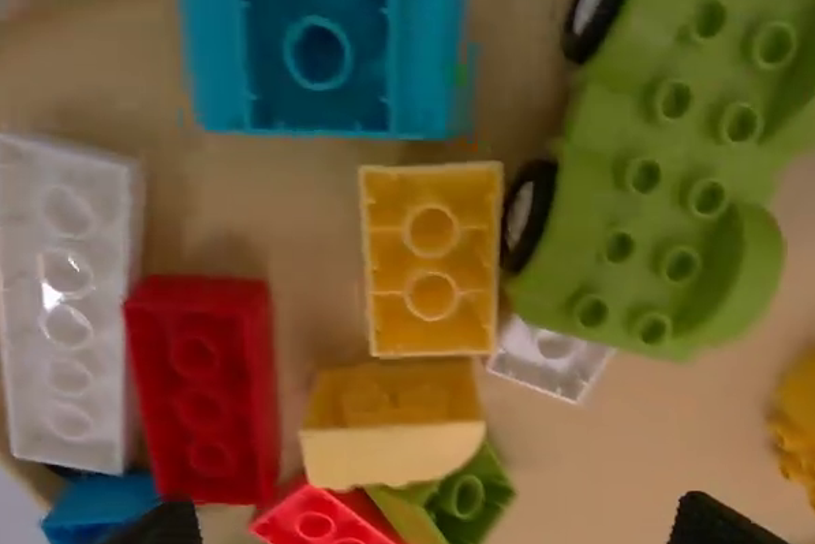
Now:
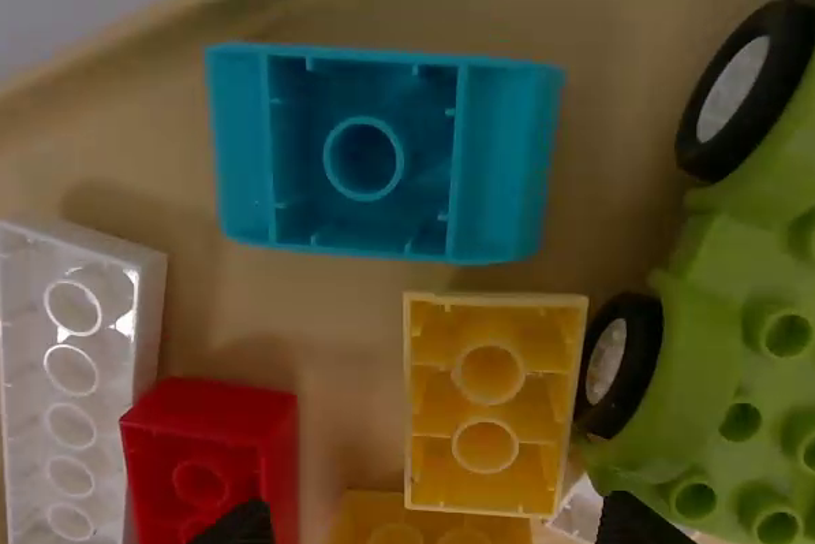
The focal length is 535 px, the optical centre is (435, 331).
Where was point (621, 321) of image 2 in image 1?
[529, 183]
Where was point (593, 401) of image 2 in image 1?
[511, 246]
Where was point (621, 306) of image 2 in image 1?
[529, 171]
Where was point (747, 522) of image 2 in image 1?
[630, 327]
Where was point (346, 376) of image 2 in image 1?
[309, 264]
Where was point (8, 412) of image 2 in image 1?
[6, 320]
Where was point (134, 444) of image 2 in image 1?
[135, 325]
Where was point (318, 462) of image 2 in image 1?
[291, 347]
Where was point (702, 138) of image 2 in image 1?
[576, 30]
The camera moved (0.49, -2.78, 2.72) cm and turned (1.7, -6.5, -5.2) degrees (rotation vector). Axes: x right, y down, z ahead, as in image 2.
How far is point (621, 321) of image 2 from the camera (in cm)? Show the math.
In image 1: (529, 183)
Lens distortion: small
Corrected for the turn = (529, 183) rotated by (-1.7, 6.5, 5.2) degrees = (605, 208)
Parallax in y = 208 - 321 = -113 px
Pixels from centre = 208 - 331 = -123 px
Depth = (focal length · move down - pixels from centre · move ahead) / parallax = (535 · (-2.78) - (-123) · 2.72) / (-113) = (-1487.3 - (-334.56)) / (-113) = -1152.74 / (-113) = 10.2 cm
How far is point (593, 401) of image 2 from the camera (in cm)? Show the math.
In image 1: (511, 246)
Lens distortion: small
Corrected for the turn = (511, 246) rotated by (-1.7, 6.5, 5.2) degrees = (581, 271)
Parallax in y = 271 - 401 = -130 px
Pixels from centre = 271 - 331 = -60 px
Depth = (focal length · move down - pixels from centre · move ahead) / parallax = (535 · (-2.78) - (-60) · 2.72) / (-130) = (-1487.3 - (-163.2)) / (-130) = -1324.1 / (-130) = 10.2 cm
